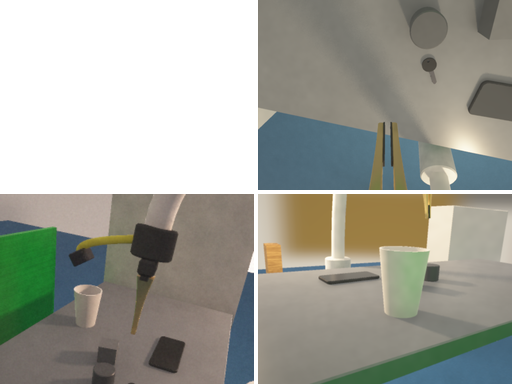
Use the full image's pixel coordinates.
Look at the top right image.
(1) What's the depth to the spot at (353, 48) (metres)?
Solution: 0.284
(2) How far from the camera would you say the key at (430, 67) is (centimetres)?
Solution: 28.3
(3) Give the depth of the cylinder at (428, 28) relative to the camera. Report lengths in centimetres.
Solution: 21.4
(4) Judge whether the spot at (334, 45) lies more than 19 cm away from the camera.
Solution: Yes.
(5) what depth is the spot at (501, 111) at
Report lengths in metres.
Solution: 0.308
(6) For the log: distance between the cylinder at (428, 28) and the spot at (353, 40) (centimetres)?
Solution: 12.4
